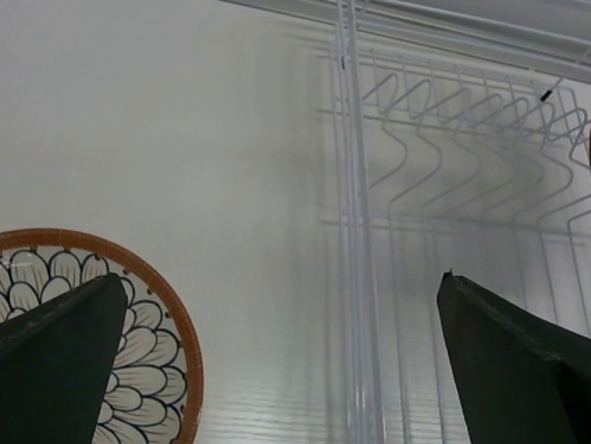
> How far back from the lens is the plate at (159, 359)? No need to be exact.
Around 0.37 m.
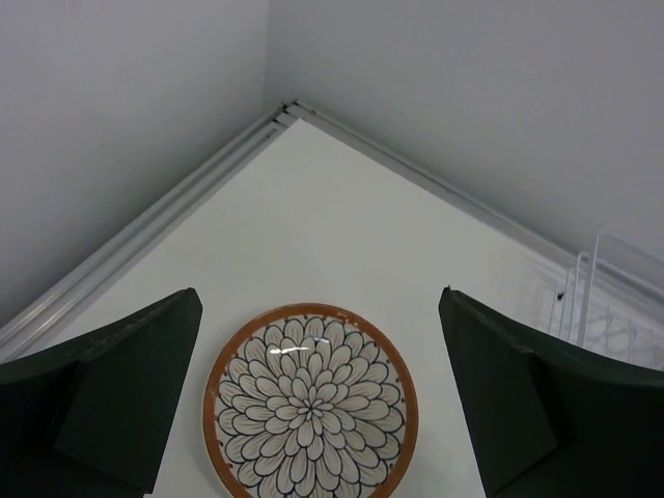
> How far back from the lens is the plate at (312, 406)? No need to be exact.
Around 0.40 m.
